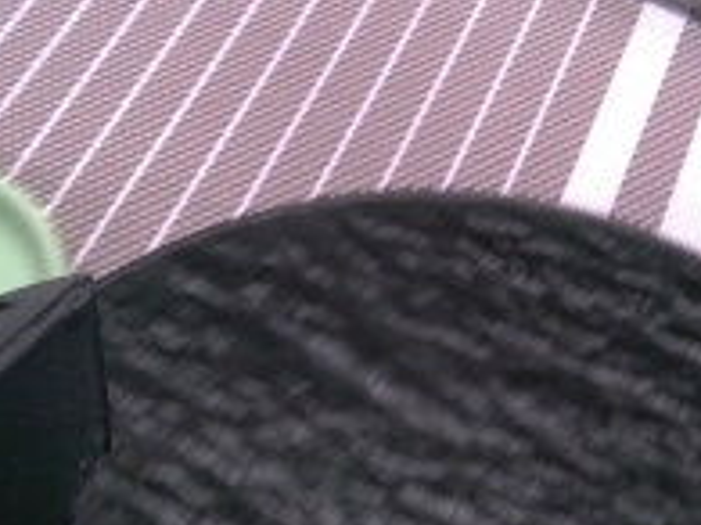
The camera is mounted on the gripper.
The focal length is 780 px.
**Question:** Is the mat near (364, 55) nearer than 0.5 m to the camera or not?
[a] No
[b] Yes
**Answer:** b

**Question:** Quick one: depth of the bowl near (490, 454)?
[a] 0.138 m
[b] 0.202 m
[c] 0.297 m
[d] 0.094 m
**Answer:** a

**Question:** Please report the distance between the lens and pixel (149, 332).
[a] 0.053 m
[b] 0.231 m
[c] 0.142 m
[d] 0.087 m
**Answer:** c

**Question:** Can you tell how far pixel (357, 160) is from the camera?
[a] 0.116 m
[b] 0.421 m
[c] 0.178 m
[d] 0.274 m
**Answer:** c

**Question:** Camera-to-pixel (195, 152) range?
[a] 0.762 m
[b] 0.088 m
[c] 0.180 m
[d] 0.371 m
**Answer:** c

